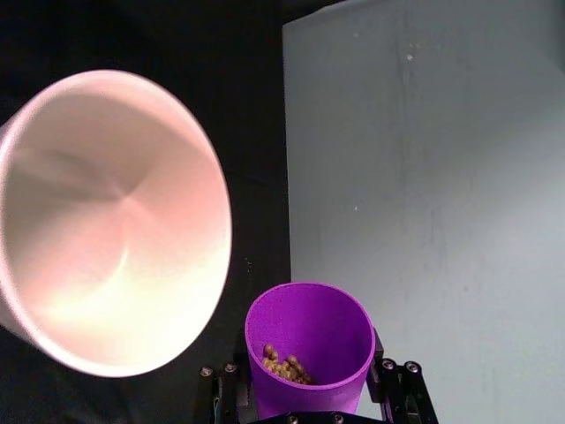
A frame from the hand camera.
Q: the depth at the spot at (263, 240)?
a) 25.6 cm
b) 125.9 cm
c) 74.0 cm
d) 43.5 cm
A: d
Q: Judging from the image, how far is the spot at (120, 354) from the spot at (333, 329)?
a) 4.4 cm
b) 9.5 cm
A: b
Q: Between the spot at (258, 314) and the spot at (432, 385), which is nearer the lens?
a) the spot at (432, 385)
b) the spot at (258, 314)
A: b
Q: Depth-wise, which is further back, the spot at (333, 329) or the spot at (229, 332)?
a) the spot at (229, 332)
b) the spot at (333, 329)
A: a
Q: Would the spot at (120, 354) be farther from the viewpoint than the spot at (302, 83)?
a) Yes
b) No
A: b
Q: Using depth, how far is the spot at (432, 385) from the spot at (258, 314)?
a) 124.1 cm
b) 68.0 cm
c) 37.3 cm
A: b
